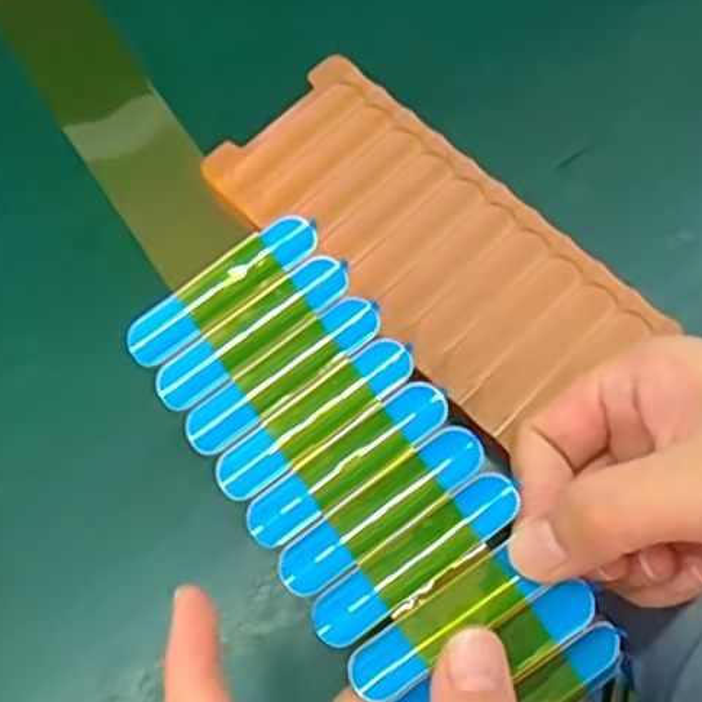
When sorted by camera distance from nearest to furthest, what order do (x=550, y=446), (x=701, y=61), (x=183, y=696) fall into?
(x=183, y=696) < (x=550, y=446) < (x=701, y=61)

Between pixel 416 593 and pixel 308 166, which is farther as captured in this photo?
pixel 308 166

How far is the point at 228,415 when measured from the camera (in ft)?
0.815

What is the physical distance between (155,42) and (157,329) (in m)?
0.181

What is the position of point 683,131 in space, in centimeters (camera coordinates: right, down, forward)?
(13.4, -8.9, 35.6)

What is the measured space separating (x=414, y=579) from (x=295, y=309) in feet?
0.269

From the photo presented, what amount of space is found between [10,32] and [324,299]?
0.134 meters

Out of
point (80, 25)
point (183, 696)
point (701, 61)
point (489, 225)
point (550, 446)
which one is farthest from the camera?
point (701, 61)

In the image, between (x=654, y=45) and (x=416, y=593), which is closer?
(x=416, y=593)

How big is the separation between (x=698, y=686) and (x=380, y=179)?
1.152 feet

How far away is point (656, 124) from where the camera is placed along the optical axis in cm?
35.9

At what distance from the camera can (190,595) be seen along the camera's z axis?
22.5cm

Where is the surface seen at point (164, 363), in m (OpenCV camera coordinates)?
(-0.053, 0.004, 0.256)

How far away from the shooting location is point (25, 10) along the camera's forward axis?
287mm

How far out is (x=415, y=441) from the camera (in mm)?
238

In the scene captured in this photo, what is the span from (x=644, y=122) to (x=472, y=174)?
0.273 feet

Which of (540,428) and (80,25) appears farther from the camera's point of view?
(80,25)

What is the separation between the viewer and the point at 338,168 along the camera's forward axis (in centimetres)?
33.7

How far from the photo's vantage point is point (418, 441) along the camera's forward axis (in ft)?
0.779

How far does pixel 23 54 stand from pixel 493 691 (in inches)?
9.18

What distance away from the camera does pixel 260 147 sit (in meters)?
0.344

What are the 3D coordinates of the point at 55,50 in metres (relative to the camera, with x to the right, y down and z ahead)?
(-0.092, -0.094, 0.286)

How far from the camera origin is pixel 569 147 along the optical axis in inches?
14.01
